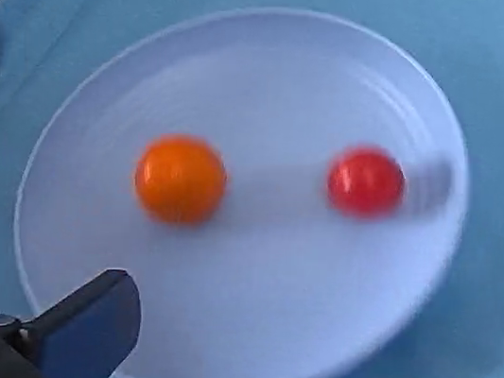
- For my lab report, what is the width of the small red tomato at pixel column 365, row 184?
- 0.031 meters
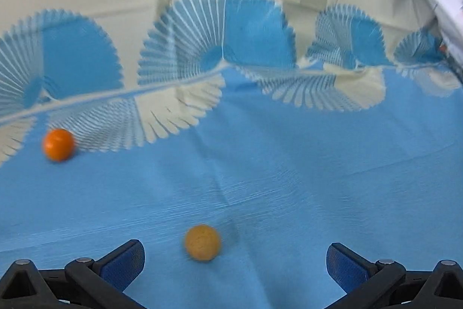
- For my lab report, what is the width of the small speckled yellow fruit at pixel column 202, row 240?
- 0.025 meters
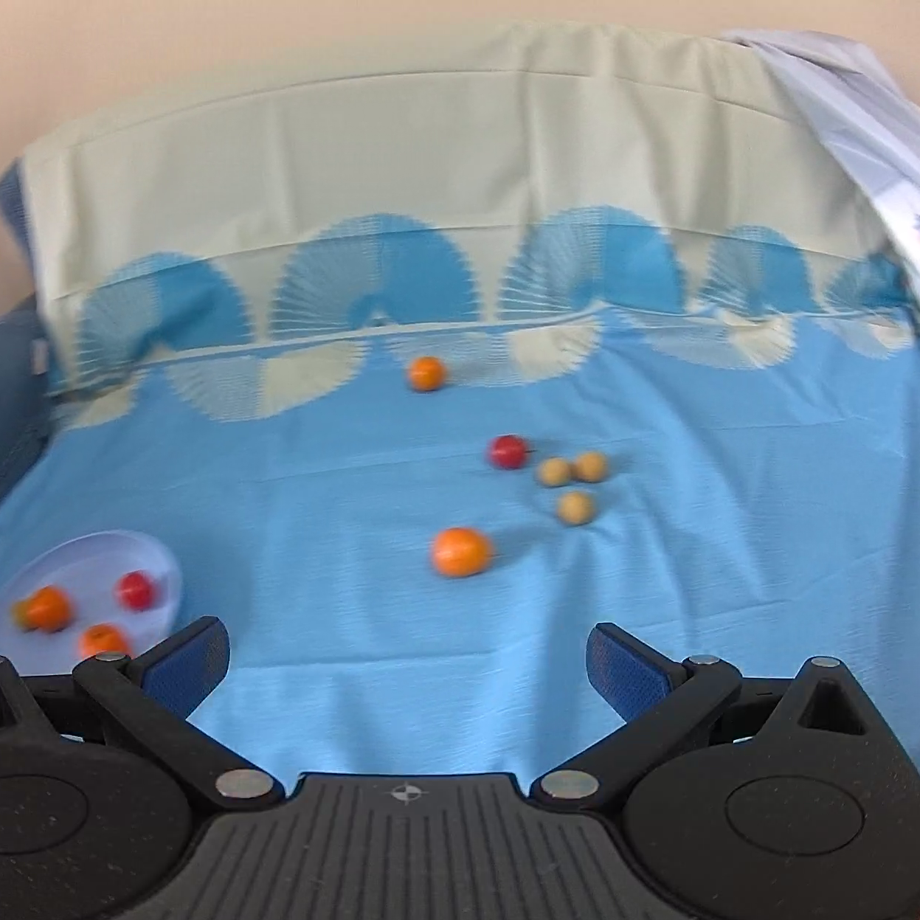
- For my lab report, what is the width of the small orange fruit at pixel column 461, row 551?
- 0.043 meters
